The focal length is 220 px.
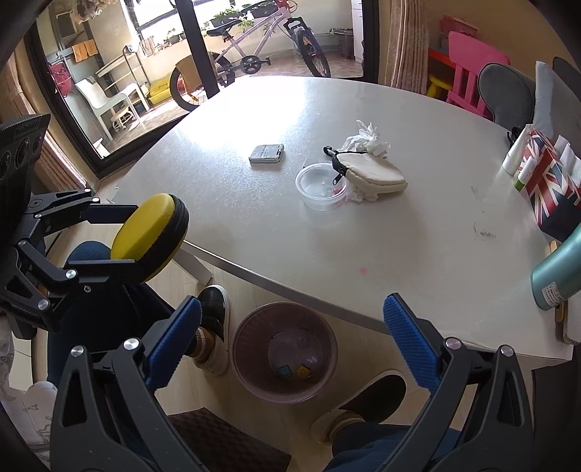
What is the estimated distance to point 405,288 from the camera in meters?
0.189

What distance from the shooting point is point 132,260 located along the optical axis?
0.366 feet

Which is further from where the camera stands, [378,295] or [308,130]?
[308,130]

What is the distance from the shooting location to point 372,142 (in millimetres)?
251

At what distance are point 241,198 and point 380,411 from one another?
1.922 feet

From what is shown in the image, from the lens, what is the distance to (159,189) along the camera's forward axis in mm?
323

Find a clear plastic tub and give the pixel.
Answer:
(320, 187)

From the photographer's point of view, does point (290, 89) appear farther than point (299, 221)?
Yes

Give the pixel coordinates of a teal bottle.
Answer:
[559, 272]

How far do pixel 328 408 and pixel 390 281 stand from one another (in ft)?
1.664

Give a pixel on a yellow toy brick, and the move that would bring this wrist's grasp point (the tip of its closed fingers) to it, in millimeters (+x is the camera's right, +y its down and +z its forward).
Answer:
(302, 371), offset (29, 322, 384)

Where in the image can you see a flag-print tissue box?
(548, 182)

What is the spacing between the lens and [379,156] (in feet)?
0.851

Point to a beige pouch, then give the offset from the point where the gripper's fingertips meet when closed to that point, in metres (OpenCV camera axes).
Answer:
(374, 174), offset (0.087, -0.101, 0.091)

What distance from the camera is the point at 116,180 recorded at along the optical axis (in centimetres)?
122.0

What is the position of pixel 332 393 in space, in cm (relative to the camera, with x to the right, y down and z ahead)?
(11.2, 43.0, 49.2)

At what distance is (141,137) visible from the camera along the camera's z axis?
1.215 m

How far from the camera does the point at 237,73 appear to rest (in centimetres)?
126.7

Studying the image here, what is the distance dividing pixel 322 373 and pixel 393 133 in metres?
0.533

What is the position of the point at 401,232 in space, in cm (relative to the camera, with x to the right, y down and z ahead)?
(11.9, -0.4, 22.1)

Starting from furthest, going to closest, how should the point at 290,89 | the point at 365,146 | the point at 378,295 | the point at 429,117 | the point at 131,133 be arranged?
1. the point at 131,133
2. the point at 290,89
3. the point at 429,117
4. the point at 365,146
5. the point at 378,295

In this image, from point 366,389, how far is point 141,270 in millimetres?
587

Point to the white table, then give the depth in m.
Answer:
(398, 254), 0.208 m
